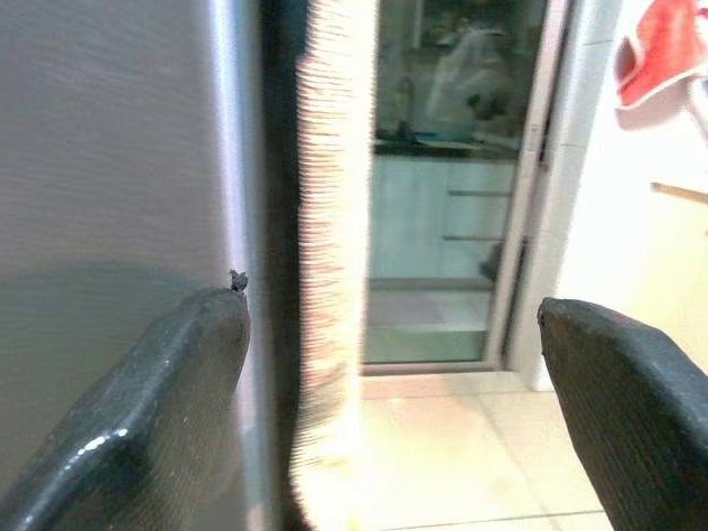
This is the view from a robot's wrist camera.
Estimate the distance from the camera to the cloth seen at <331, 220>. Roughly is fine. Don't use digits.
Twelve centimetres.
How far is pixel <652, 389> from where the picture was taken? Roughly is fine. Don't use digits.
Six centimetres.
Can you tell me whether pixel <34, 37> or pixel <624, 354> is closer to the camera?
Pixel <624, 354>.
